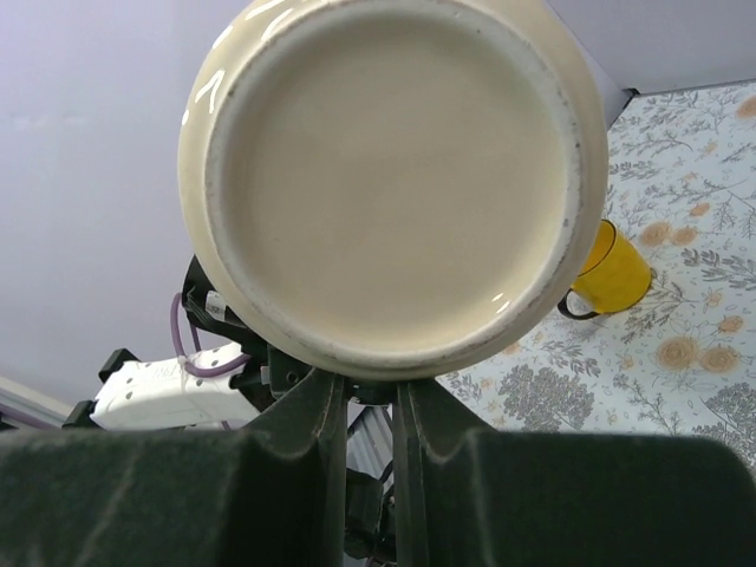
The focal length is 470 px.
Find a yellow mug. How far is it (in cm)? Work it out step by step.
Pixel: (612, 282)
Opposite edges: (592, 317), (631, 243)
Span in pixels = sqrt((631 - 592)**2 + (317 - 243)**2) = 84 px
Actual span ~ 10.2 cm
Distance = focal length * actual span / span in pixels = 470 * 10.2 / 84 = 57.1 cm
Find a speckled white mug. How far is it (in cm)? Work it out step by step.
Pixel: (392, 160)
Opposite edges: (181, 190), (604, 190)
Span in pixels = 604 - 181 = 423 px
Actual span ~ 7.7 cm
Distance = focal length * actual span / span in pixels = 470 * 7.7 / 423 = 8.6 cm
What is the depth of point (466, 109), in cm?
7.7
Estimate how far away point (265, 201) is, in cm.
8.3
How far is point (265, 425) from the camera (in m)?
0.08
